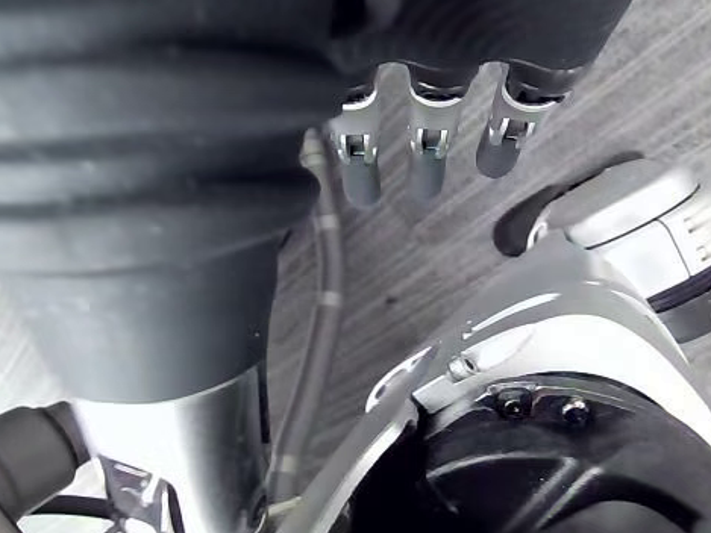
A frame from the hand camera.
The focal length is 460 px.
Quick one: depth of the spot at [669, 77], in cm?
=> approximately 50.8 centimetres
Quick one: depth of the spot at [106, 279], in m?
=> approximately 0.048 metres
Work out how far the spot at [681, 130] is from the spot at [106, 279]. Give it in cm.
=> approximately 62.3 centimetres
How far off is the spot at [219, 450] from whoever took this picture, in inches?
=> approximately 2.5 inches
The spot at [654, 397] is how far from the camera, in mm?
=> approximately 171 millimetres
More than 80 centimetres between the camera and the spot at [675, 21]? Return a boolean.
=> false
